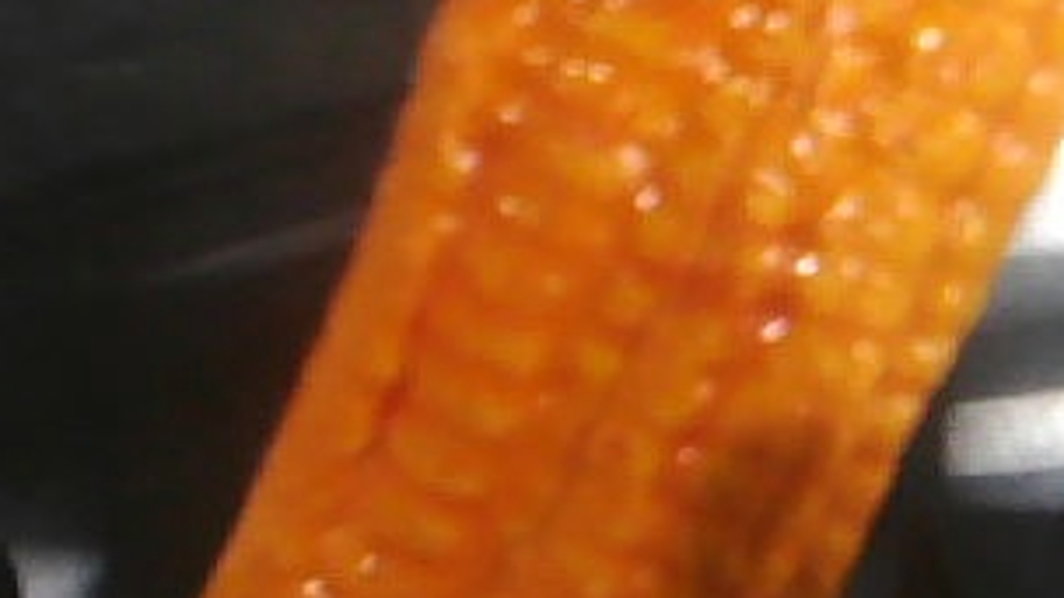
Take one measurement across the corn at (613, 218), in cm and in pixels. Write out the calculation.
Real size ≈ 3.6 cm
Endpoints: (399, 131), (949, 356)
Size in the image = √((949 − 399)² + (356 − 131)²) = 594 px
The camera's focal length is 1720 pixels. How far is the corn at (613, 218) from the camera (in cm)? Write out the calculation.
Depth = focal length × real size ÷ size in the image = 1720 × 3.6 ÷ 594 = 10.4 cm
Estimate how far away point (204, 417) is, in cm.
14.8
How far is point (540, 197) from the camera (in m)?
0.10
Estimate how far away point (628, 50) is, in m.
0.10
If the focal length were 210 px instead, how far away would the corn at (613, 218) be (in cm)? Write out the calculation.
Depth = focal length × real size ÷ size in the image = 210 × 3.6 ÷ 594 = 1.3 cm
